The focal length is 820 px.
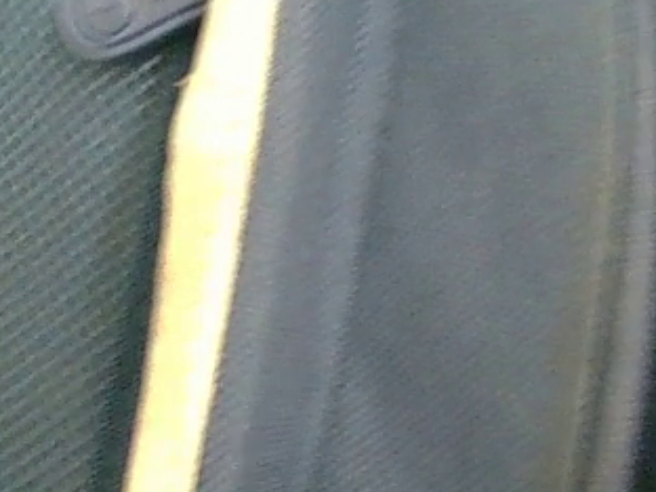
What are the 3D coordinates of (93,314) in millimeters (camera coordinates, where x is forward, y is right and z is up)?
(103, -30, -9)

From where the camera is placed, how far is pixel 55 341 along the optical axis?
0.339ft

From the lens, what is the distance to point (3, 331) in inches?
4.10

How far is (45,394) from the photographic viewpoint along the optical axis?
0.103 metres

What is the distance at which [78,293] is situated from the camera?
0.339ft

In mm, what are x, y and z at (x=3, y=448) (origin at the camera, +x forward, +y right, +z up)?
(103, -42, -26)

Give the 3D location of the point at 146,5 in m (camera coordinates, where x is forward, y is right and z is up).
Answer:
(0.102, -0.023, 0.030)

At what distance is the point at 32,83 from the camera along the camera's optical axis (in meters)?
0.108

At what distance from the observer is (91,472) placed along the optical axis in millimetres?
101

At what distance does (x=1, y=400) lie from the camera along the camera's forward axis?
103mm

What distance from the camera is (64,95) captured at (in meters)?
0.107

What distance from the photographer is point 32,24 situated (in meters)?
0.109
